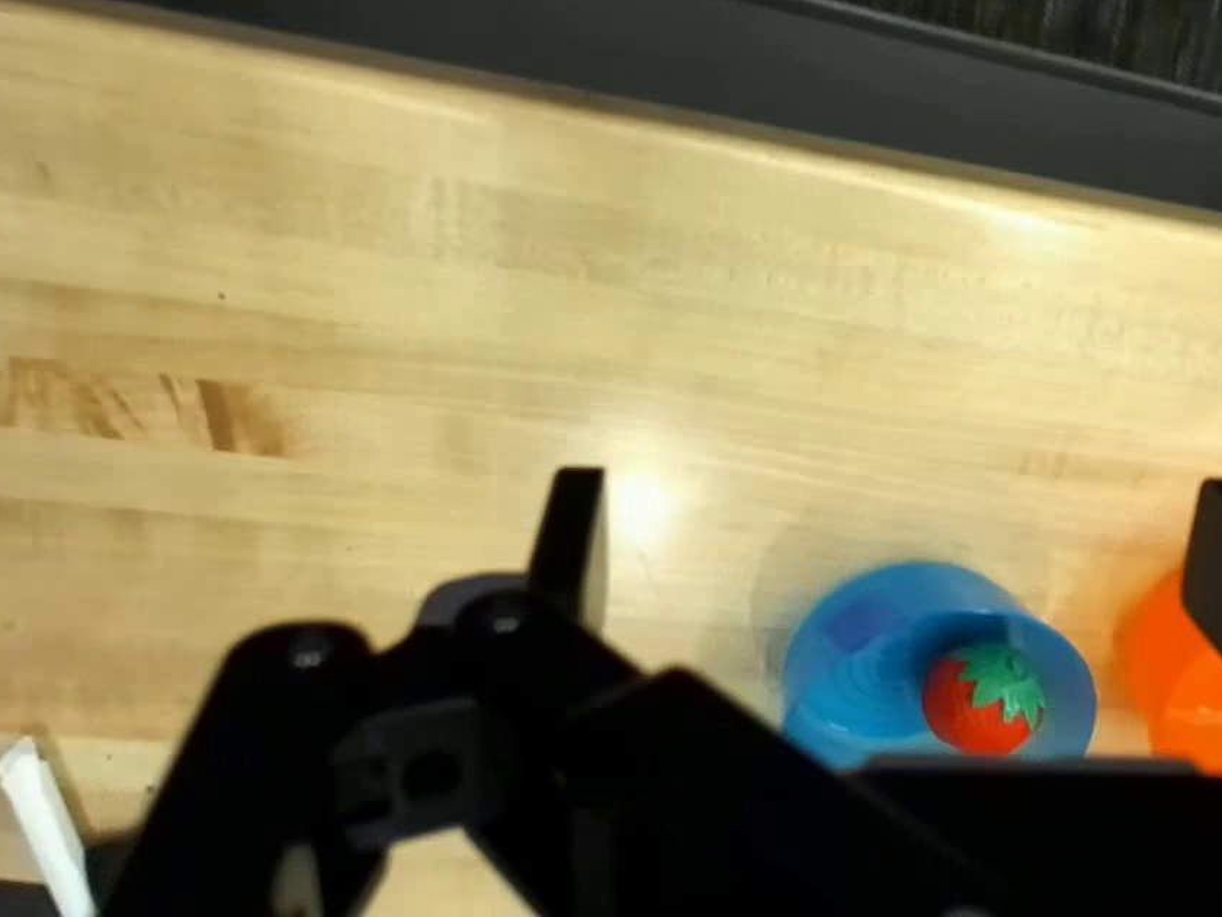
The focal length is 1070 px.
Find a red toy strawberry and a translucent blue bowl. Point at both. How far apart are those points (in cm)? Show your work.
Red toy strawberry: at (980, 696), depth ≈ 39.1 cm
Translucent blue bowl: at (916, 609), depth ≈ 37.9 cm
Difference across the image ≈ 4.3 cm
Depth difference = 39.1 - 37.9 = 1.2 cm
Total distance = √(difference across the image² + depth difference²) = √(4.3² + 1.2²) = 4.5 cm
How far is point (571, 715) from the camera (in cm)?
9.2
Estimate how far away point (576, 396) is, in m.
0.356
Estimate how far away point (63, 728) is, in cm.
39.0
